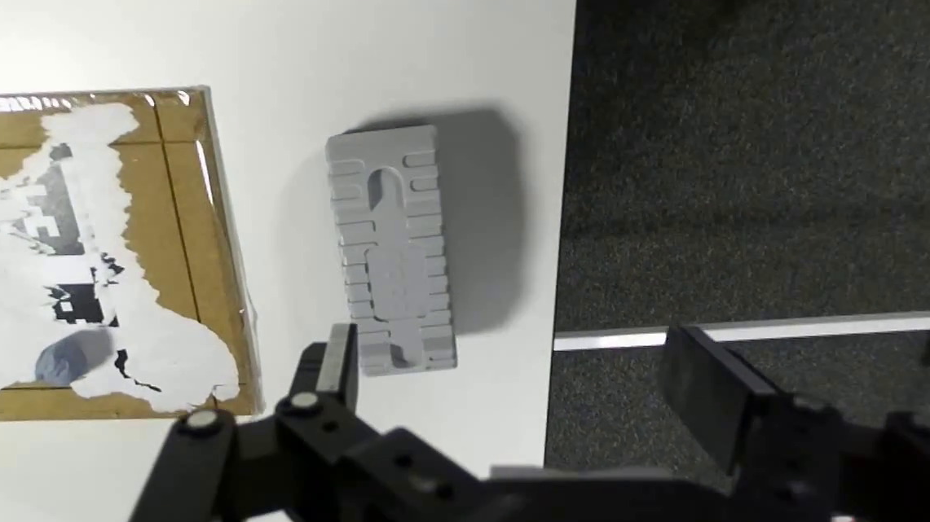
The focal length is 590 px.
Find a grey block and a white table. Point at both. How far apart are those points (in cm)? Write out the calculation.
Grey block: pixel (396, 254), depth ~ 27.9 cm
White table: pixel (417, 50), depth ~ 29.4 cm
Difference across the image ~ 10.2 cm
Depth difference = 29.4 - 27.9 = 1.5 cm
Distance = sqrt(difference across the image**2 + depth difference**2) = sqrt(10.2**2 + 1.5**2) = 10.3 cm
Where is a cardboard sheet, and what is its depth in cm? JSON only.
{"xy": [155, 206], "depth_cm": 32.7}
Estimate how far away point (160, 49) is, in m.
0.30
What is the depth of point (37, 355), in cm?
37.0
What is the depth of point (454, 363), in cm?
31.2
